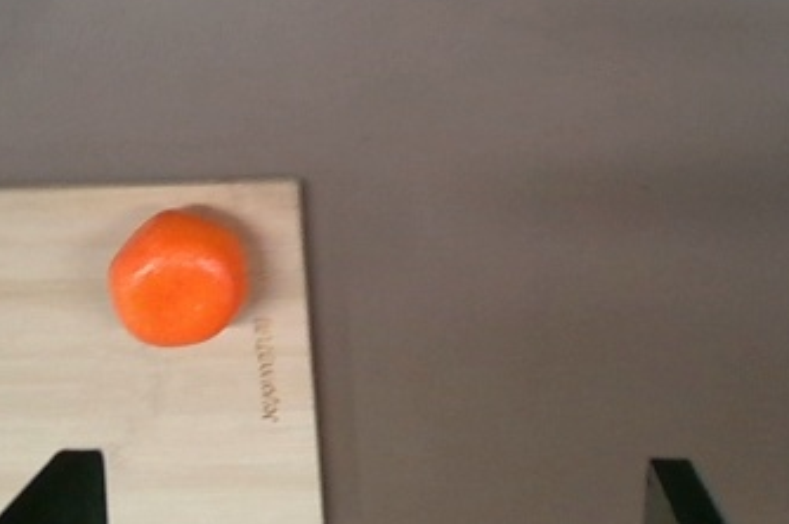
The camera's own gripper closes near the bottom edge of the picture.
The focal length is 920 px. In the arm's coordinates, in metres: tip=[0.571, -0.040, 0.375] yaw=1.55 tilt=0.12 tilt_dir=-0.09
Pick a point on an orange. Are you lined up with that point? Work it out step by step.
Orange: at (178, 282)
Where the gripper would land: (422, 135)
Gap right in the picture ≈ -0.129 m
Gap up in the picture ≈ -0.064 m
Picture right, in the arm's axes = (cos(yaw), sin(yaw)) = (cos(1.55), sin(1.55)) = (0.021, 1.000)
Picture up, in the arm's axes = (-sin(yaw), cos(yaw)) = (-1.000, 0.021)
Move = gap right · picture right + gap up · picture up = -0.129 · (0.021, 1.000) + (-0.064) · (-1.000, 0.021) = (0.061, -0.130) m
New position = tip + move = (0.571, -0.040) + (0.061, -0.130) = (0.632, -0.170) m
Length of the move = √(0.061² + (-0.130)²) = 0.144 m
Lined up (within 0.02 m)? 0.144 ≥ 0.02, so no
